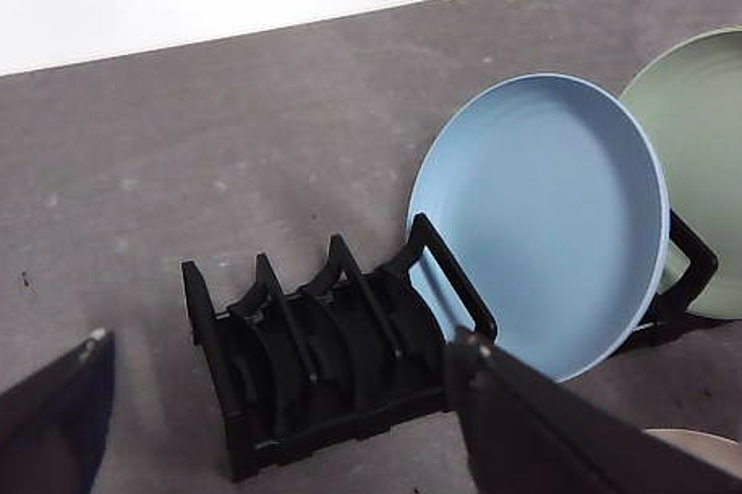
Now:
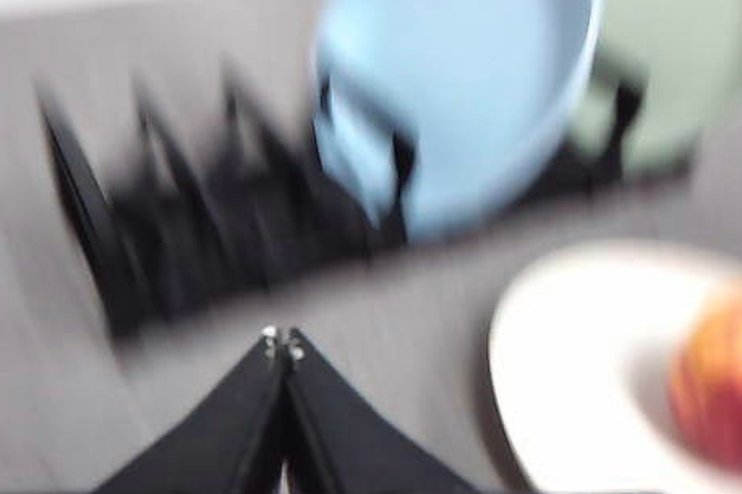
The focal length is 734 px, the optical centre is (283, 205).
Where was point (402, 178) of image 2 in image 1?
hidden
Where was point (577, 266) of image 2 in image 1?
hidden
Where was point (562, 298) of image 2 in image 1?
hidden
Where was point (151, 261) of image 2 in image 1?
[265, 407]
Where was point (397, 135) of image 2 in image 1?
[478, 313]
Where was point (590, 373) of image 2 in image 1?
out of view
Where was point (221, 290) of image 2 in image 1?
[319, 434]
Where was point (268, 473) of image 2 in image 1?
on the gripper
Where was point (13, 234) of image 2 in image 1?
[157, 351]
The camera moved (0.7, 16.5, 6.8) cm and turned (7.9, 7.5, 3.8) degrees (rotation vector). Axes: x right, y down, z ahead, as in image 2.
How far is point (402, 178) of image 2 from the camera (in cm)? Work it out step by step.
Match in image 1: hidden, so can't triangulate
Depth ≈ 40.0 cm
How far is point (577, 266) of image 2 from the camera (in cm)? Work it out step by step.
Match in image 1: hidden, so can't triangulate
Depth ≈ 39.3 cm
